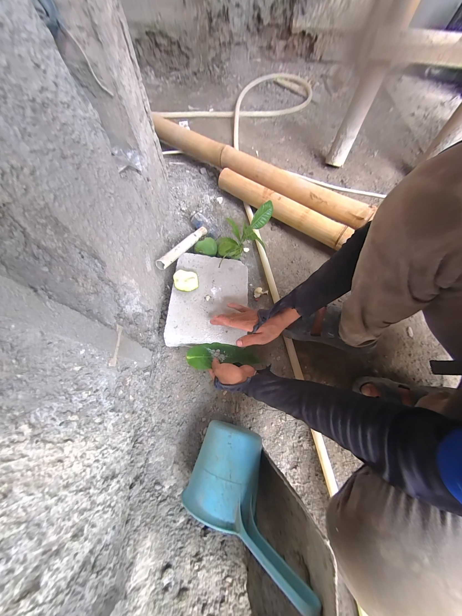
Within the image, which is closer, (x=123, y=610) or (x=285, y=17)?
(x=123, y=610)

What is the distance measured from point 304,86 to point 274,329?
1485mm

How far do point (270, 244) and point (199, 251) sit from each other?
256 mm

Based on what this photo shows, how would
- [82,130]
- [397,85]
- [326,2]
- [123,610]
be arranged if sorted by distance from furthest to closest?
[397,85] > [326,2] > [123,610] > [82,130]

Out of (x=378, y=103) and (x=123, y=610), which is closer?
(x=123, y=610)

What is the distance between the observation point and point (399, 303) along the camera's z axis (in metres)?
0.243

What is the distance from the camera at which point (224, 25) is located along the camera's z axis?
1.002m

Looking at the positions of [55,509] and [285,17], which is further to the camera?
[285,17]

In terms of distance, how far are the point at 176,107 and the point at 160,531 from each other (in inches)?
64.89

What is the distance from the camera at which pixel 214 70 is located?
1085mm

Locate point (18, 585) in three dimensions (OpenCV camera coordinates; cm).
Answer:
(-19.5, 25.4, 17.9)

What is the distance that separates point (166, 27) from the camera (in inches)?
38.54

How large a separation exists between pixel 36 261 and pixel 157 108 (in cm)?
131.7

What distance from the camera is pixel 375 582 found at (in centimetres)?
18.6

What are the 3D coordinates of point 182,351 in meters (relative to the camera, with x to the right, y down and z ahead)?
(-0.130, 0.115, 0.518)

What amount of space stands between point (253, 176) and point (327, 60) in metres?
1.165

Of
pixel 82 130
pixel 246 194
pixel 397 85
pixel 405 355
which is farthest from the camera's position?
pixel 397 85

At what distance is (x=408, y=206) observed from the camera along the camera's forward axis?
16.8cm

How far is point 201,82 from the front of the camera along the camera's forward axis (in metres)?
1.082

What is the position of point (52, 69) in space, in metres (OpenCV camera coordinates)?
(-0.192, -0.257, 0.210)

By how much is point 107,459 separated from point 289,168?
1.099 metres

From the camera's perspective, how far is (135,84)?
0.428m

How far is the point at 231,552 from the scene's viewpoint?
1.338 ft
